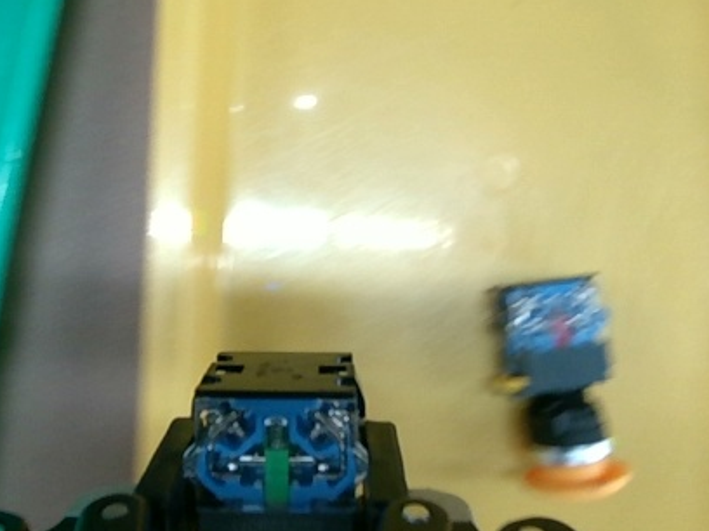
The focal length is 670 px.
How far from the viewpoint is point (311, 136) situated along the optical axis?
264 mm

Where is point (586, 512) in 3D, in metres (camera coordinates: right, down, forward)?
(0.093, 0.099, 0.279)

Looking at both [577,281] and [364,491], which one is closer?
[364,491]

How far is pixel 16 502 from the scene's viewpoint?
9.92 inches

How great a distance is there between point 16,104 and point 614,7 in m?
0.240

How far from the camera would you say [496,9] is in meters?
0.273

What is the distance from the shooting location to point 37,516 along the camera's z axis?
0.830 feet

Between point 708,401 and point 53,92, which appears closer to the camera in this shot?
point 53,92

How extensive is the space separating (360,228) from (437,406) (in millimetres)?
77

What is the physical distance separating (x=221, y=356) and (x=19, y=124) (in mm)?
135

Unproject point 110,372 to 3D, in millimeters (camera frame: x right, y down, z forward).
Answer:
(-93, 41, 256)

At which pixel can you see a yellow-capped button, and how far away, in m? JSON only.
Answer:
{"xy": [563, 389], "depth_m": 0.253}

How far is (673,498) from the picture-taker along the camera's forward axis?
11.15 inches

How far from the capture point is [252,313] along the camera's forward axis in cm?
26.2

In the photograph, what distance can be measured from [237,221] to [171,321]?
4.8 cm

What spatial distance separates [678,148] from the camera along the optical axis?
282mm

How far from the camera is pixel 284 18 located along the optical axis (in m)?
0.263

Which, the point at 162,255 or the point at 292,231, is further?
the point at 292,231
